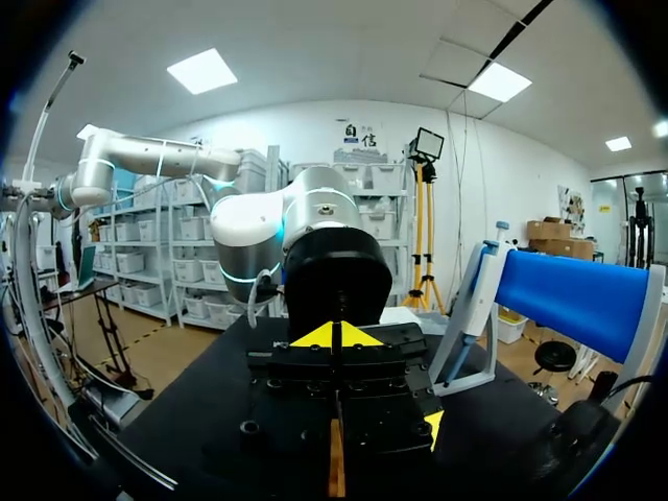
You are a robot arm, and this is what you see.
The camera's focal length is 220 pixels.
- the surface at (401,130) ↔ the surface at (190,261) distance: 2.69 m.
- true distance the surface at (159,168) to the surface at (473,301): 0.69 m.
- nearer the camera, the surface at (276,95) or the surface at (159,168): The surface at (159,168).
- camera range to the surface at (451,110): 2.21 m.
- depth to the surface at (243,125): 2.26 m.
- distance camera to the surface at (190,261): 1.80 m.
